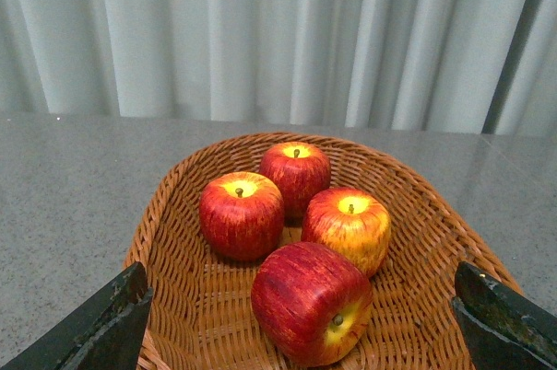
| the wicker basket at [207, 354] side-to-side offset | 1.7 inches to the left. |
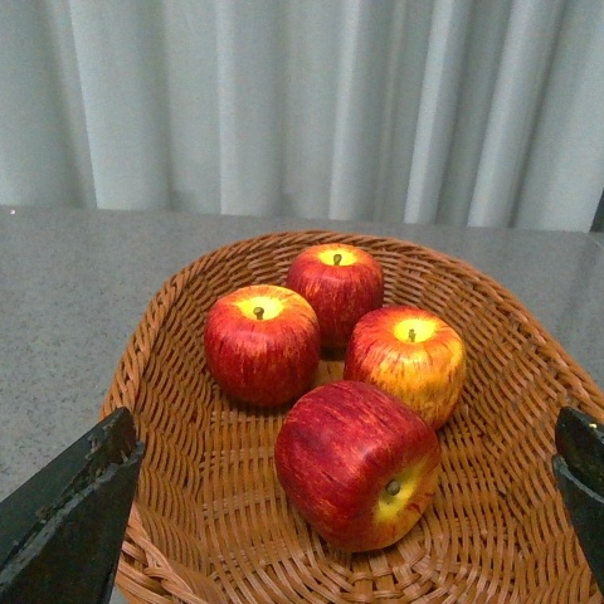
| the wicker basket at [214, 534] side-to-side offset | 1.8 inches to the left. |
